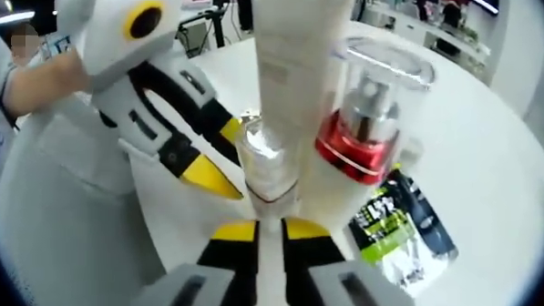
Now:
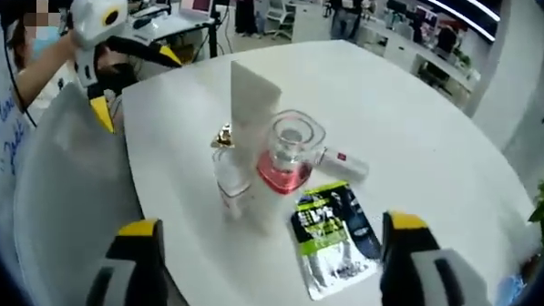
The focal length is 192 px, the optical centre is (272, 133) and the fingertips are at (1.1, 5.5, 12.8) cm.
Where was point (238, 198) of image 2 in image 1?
[278, 202]
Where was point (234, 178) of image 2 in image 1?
[276, 169]
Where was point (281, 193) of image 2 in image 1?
[359, 179]
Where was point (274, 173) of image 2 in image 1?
[350, 146]
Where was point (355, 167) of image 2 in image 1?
[410, 145]
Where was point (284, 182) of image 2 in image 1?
[368, 160]
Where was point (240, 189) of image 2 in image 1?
[284, 188]
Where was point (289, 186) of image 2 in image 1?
[376, 166]
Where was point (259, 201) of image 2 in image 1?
[311, 202]
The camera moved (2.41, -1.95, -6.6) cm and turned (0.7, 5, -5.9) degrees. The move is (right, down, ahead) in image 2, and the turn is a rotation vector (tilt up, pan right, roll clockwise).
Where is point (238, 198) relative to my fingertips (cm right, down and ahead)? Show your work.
In image 1: (278, 202)
Lens distortion: too large to triangulate
Depth ≈ 18.1 cm
Right of the camera ≈ -3.4 cm
Down from the camera ≈ 6.5 cm
Offset = (right, down, depth) - fingertips = (-3.4, 6.5, 18.1) - (1.1, 5.5, 12.8) = (-4.5, 1.0, 5.3) cm
If I closed now, would that point be between the fingertips? no
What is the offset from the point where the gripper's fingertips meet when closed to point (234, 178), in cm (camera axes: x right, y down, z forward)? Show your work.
In image 1: (276, 169)
Lens distortion: small
With the camera's turn undone = (276, 169) rotated by (-0.7, -5, 5.9) degrees = (255, 171)
Parallax in x = 255 - 234 = 21 px
Pixels from centre = 255 - 272 = -17 px
Depth = (focal length · move right - pixels from centre · move ahead) / parallax = (192 · 2.41 - (-17) · (-6.6)) / 21 = (462.72 - 112.2) / 21 = 350.52 / 21 = 16.7 cm
Right of the camera = (x - centre x) · depth / focal length = (234 - 272) · 16.7 / 192 = -3.3 cm
Down from the camera = (y - centre y) · depth / focal length = (178 - 133) · 16.7 / 192 = 3.9 cm
Offset = (right, down, depth) - fingertips = (-3.3, 3.9, 16.7) - (1.1, 5.5, 12.8) = (-4.4, -1.6, 3.9) cm
If I closed now, would that point be between the fingertips? no
